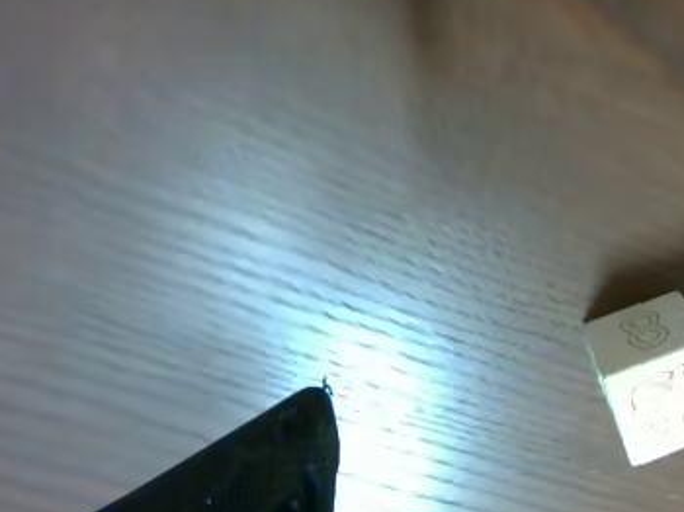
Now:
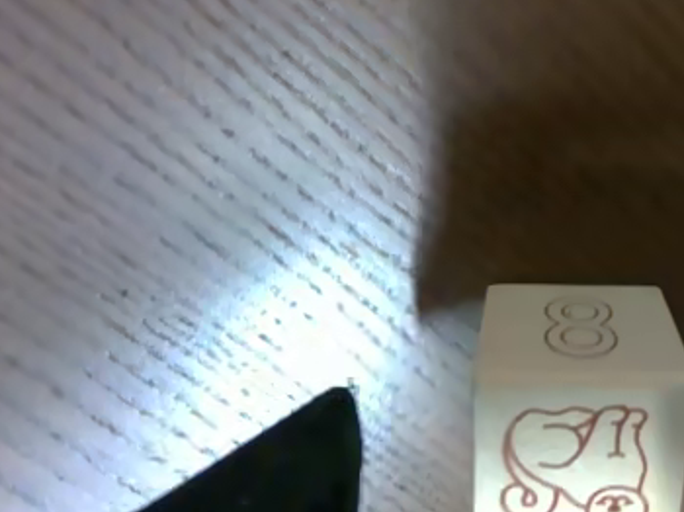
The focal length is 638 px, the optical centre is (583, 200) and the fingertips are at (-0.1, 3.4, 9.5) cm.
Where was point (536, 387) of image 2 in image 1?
[636, 370]
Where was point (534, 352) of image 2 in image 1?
[627, 352]
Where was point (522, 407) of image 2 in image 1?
[633, 383]
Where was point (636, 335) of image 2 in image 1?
[676, 324]
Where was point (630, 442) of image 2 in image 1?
out of view
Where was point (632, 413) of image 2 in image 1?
out of view
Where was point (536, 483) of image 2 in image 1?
[653, 420]
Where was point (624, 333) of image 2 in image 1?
[669, 325]
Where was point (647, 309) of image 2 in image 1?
[677, 307]
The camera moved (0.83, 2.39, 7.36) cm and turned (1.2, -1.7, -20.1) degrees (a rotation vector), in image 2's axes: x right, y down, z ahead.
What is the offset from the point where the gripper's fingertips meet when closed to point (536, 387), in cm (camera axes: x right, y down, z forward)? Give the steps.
Same point in image 1: (636, 370)
Lens distortion: small
Corrected for the turn = (636, 370) rotated by (-1.2, 1.7, 20.1) degrees = (591, 396)
Disparity in x = 591 - 536 = 55 px
Pixels from centre = 591 - 583 = 8 px
Depth = (focal length * move right - pixels from centre * move ahead) / disparity = (638 * 0.83 - 8 * 7.36) / 55 = (529.54 - 58.88) / 55 = 470.66 / 55 = 8.6 cm
Right of the camera = (x - centre x) * depth / focal length = (536 - 583) * 8.6 / 638 = -0.6 cm
Down from the camera = (y - centre y) * depth / focal length = (387 - 200) * 8.6 / 638 = 2.5 cm
Offset = (right, down, depth) - fingertips = (-0.6, 2.5, 8.6) - (-0.1, 3.4, 9.5) = (-0.5, -0.9, -0.9) cm
Between the fingers? maybe
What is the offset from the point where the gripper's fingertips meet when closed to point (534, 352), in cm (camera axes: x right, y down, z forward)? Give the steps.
Same point in image 1: (627, 352)
Lens distortion: small
Corrected for the turn = (627, 352) rotated by (-1.2, 1.7, 20.1) degrees = (588, 375)
Disparity in x = 588 - 534 = 54 px
Pixels from centre = 588 - 583 = 5 px
Depth = (focal length * move right - pixels from centre * move ahead) / disparity = (638 * 0.83 - 5 * 7.36) / 54 = (529.54 - 36.8) / 54 = 492.74 / 54 = 9.1 cm
Right of the camera = (x - centre x) * depth / focal length = (534 - 583) * 9.1 / 638 = -0.7 cm
Down from the camera = (y - centre y) * depth / focal length = (352 - 200) * 9.1 / 638 = 2.2 cm
Offset = (right, down, depth) - fingertips = (-0.7, 2.2, 9.1) - (-0.1, 3.4, 9.5) = (-0.6, -1.2, -0.4) cm
Between the fingers? maybe
